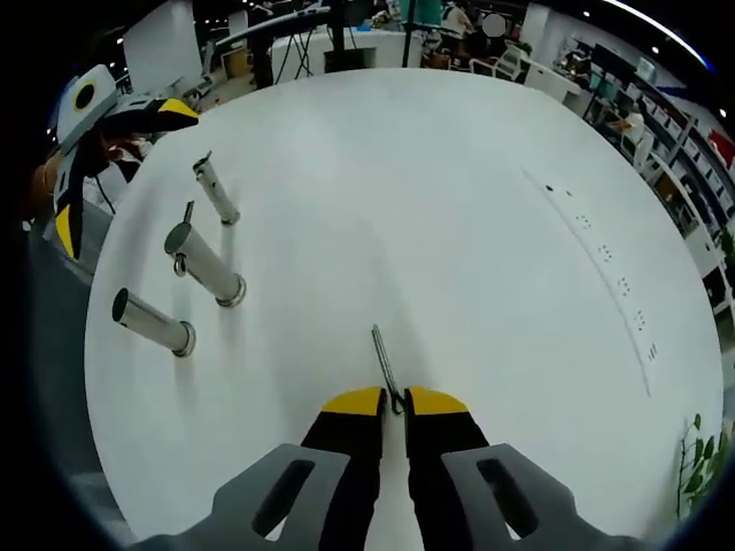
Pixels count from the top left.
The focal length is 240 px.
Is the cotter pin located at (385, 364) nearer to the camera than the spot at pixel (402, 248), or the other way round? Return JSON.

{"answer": "cotter pin located at (385, 364)"}

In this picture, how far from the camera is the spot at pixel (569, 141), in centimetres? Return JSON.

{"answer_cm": 30.7}

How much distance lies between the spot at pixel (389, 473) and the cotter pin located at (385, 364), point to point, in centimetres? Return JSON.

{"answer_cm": 6.4}

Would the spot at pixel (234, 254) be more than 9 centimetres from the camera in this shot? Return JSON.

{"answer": true}

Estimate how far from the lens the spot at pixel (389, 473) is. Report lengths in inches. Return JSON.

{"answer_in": 3.9}

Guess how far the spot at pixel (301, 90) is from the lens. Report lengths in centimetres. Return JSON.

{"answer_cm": 32.4}

